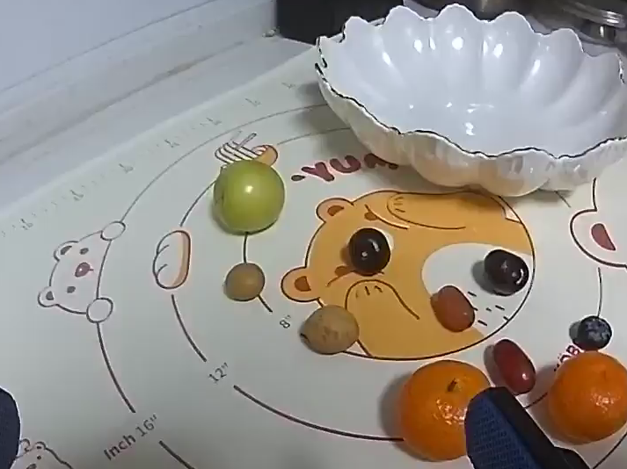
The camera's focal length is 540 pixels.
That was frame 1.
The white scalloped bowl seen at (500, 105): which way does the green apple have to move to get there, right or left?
right
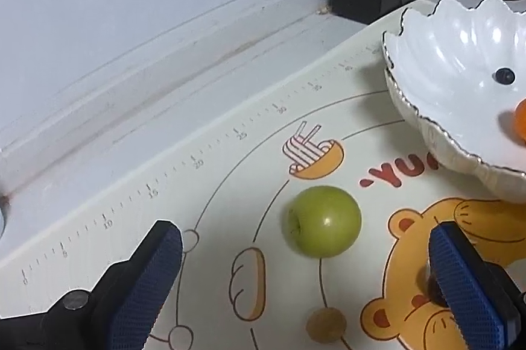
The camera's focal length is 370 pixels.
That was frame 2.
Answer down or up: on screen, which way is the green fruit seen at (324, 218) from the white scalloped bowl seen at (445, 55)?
down
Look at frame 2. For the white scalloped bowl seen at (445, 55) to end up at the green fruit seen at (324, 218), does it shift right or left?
left
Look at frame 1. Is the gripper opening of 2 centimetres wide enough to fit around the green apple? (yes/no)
No.
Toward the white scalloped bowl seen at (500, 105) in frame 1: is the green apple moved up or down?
up
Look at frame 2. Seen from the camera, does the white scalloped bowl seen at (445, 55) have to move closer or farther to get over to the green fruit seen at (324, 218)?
closer
